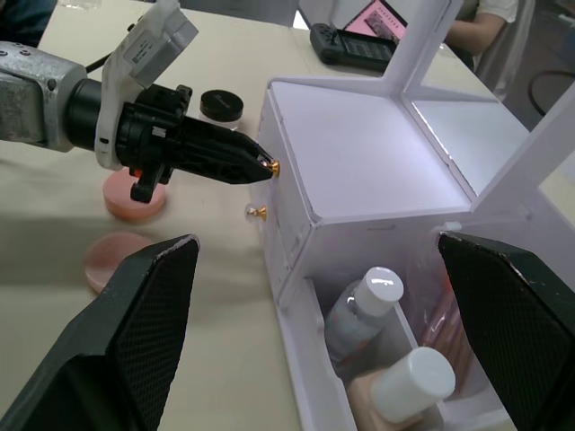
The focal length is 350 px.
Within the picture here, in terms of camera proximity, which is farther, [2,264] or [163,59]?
[2,264]

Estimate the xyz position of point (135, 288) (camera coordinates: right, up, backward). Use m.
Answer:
(-0.029, -0.014, -0.066)

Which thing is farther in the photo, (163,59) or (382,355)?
(382,355)

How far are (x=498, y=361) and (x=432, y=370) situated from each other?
0.334 feet

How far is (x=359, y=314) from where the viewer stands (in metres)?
0.205

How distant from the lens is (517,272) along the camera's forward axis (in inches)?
2.77

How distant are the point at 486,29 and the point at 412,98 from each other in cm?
88.7

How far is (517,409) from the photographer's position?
69mm

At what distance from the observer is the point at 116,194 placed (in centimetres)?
31.5

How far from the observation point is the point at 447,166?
279 millimetres

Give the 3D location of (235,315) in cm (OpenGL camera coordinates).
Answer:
(-4.3, -8.2, -28.2)

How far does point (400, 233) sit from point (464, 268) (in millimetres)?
144

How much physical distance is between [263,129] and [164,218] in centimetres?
12.2

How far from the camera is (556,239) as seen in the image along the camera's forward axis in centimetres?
24.9

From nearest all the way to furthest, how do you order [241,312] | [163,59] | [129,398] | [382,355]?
1. [129,398]
2. [163,59]
3. [382,355]
4. [241,312]

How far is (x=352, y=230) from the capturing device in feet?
0.709

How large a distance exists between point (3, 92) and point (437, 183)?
29.2 centimetres

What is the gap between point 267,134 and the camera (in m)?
0.296

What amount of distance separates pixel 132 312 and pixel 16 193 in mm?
323

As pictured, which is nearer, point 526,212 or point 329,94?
point 526,212

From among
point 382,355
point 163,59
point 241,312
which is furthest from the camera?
point 241,312

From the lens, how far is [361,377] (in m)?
0.204

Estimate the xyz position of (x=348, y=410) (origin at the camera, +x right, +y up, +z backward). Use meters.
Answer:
(0.033, -0.110, -0.194)
